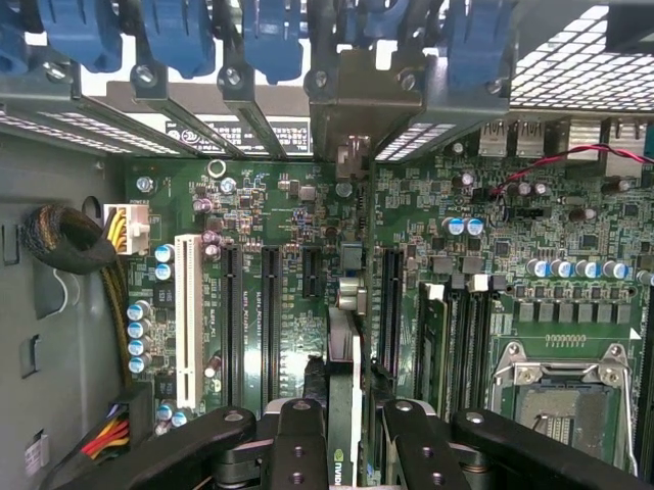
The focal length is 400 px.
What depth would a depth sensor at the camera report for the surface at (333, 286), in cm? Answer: approx. 20.7 cm
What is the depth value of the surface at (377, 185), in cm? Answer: approx. 20.3 cm
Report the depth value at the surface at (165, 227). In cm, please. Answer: approx. 20.3 cm
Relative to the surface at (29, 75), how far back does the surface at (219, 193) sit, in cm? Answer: approx. 11.2 cm
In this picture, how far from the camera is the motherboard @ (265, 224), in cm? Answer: approx. 20.4 cm
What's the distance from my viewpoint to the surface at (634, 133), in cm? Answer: approx. 17.4 cm
